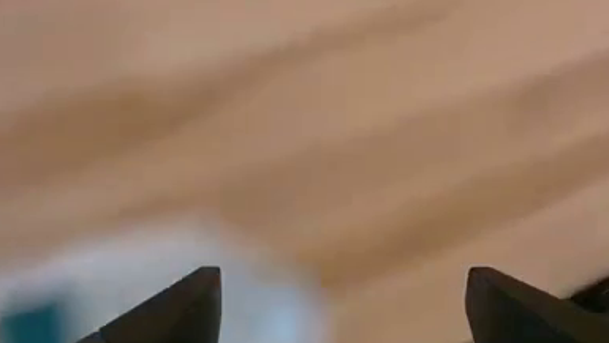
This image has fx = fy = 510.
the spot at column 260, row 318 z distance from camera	0.242 metres
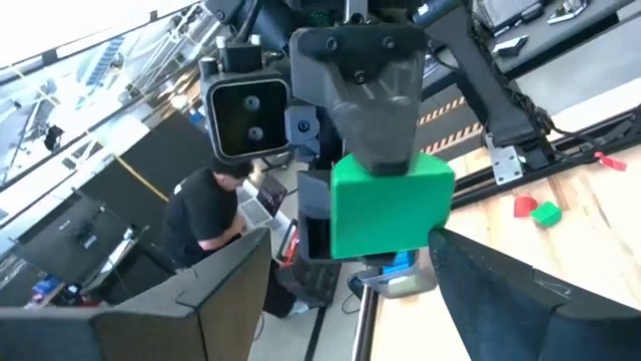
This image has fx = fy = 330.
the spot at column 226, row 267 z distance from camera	0.076 metres
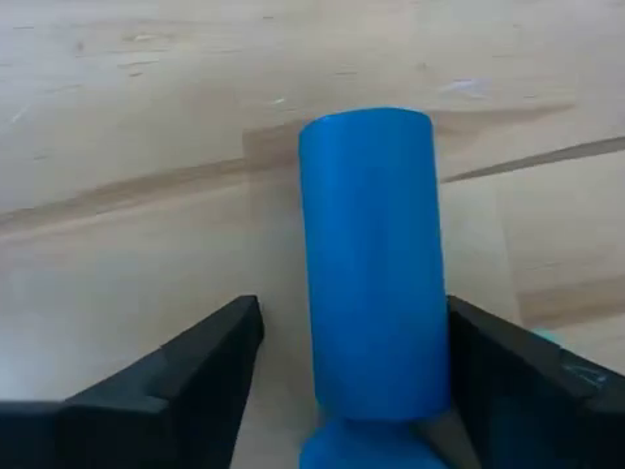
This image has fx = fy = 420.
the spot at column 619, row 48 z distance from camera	0.109 metres
